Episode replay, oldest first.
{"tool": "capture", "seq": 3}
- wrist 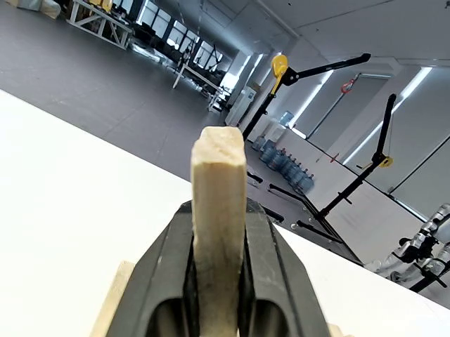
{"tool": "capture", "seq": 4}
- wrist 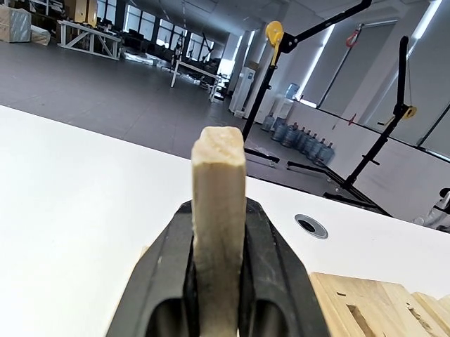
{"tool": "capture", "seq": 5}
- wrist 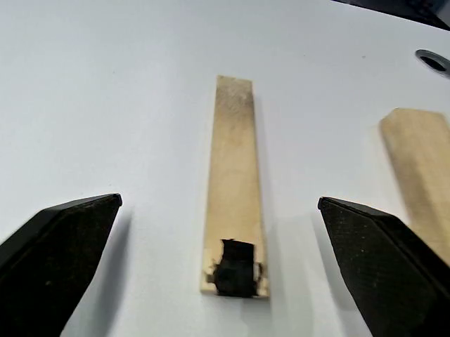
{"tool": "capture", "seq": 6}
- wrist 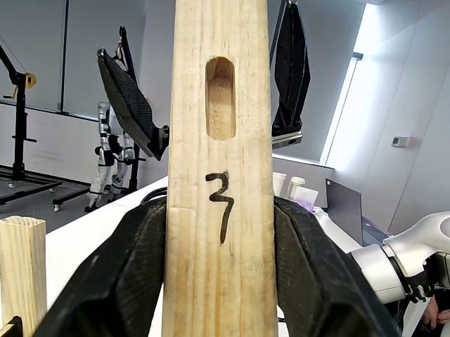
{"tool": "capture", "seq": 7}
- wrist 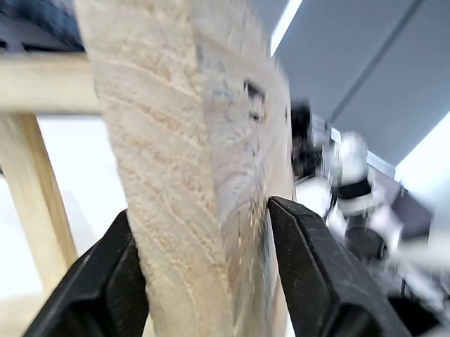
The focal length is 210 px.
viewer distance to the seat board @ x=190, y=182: 56 mm.
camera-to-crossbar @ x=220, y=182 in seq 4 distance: 53 mm.
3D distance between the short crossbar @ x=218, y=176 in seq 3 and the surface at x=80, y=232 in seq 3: 235 mm.
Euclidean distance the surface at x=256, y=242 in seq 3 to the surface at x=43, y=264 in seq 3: 211 mm.
